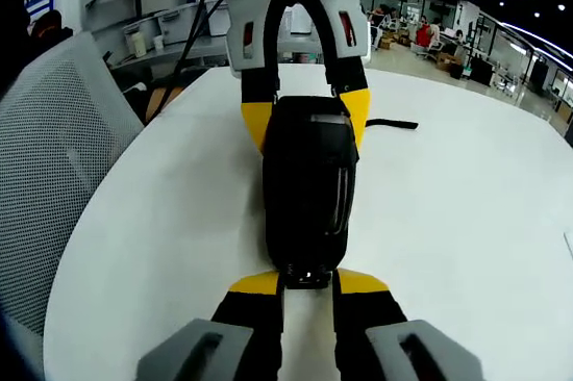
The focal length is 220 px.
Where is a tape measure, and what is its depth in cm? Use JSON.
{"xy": [309, 184], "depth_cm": 9.7}
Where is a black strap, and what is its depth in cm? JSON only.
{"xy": [392, 123], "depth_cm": 25.8}
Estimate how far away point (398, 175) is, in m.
0.193
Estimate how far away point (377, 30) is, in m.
3.428
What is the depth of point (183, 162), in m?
0.191
